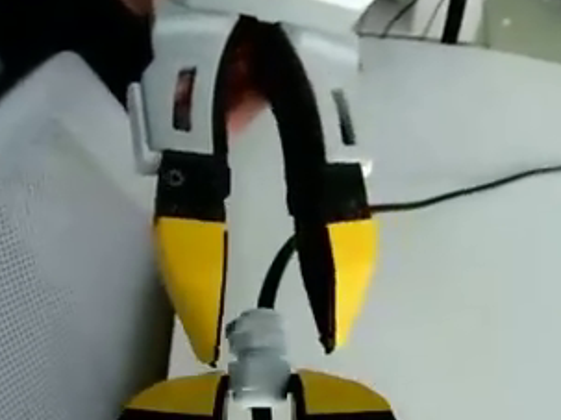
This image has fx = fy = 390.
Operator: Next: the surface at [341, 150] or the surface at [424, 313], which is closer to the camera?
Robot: The surface at [341, 150], I think.
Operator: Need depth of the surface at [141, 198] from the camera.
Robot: 12.1 inches or so.
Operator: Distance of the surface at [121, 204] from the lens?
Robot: Somewhere near 11.3 inches.
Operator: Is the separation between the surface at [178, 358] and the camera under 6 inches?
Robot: Nope.
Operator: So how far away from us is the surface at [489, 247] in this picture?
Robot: Depth: 12.4 inches.
